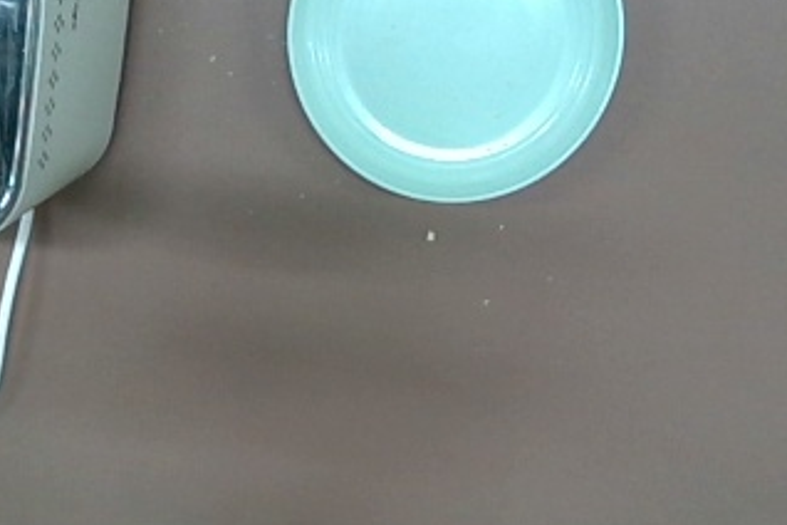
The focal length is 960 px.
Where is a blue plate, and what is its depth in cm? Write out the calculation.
Position in the image: (454, 35)
Edges: (288, 33), (622, 33)
Size in the image = 622 - 288 = 334 px
True size ~ 19.9 cm
Depth = focal length * true size / size in the image = 960 * 19.9 / 334 = 57.2 cm
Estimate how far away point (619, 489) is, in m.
0.670
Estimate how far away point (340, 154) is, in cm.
59.2
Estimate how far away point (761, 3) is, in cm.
58.5
